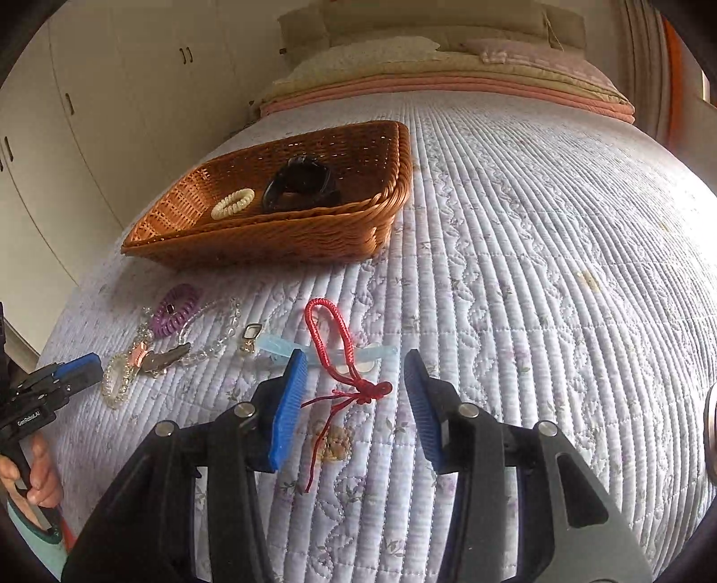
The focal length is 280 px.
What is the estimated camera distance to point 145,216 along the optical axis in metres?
0.235

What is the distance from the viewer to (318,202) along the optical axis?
209 millimetres

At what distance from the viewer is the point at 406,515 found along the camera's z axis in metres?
0.092

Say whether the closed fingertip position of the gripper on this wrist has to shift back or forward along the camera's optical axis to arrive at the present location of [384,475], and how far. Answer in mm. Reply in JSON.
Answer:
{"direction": "back", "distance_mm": 22}

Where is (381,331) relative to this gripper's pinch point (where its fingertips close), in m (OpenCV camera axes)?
(0.013, -0.013, 0.034)

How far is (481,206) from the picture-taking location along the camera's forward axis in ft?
0.755

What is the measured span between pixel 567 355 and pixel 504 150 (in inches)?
12.64

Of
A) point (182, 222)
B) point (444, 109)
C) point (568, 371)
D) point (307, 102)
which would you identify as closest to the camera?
point (568, 371)

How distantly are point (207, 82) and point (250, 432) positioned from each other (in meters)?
2.028

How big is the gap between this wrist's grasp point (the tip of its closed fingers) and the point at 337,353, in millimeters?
30

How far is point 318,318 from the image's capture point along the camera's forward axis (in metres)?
0.178

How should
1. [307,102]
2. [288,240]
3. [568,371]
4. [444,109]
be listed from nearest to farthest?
1. [568,371]
2. [288,240]
3. [444,109]
4. [307,102]

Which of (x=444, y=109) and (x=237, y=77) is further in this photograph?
(x=237, y=77)

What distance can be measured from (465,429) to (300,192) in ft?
0.754

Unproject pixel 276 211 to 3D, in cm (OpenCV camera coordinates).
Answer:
(-6.6, -6.5, 21.1)

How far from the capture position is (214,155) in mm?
637

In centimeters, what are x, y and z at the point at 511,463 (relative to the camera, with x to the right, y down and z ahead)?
(4.8, 5.3, 6.4)

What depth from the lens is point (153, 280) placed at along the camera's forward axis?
10.10 inches

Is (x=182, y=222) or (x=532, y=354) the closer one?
(x=532, y=354)

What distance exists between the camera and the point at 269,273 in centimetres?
21.8

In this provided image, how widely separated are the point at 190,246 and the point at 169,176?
4.698ft

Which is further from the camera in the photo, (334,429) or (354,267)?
(354,267)

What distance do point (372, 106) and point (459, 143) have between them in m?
0.444

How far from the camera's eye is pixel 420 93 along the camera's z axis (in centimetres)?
76.6

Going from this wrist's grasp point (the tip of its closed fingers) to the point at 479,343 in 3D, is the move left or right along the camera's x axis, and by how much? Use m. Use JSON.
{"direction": "right", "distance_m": 0.068}

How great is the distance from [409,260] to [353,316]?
0.061 metres

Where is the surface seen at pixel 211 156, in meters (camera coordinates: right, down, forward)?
(-0.415, -0.385, 0.640)
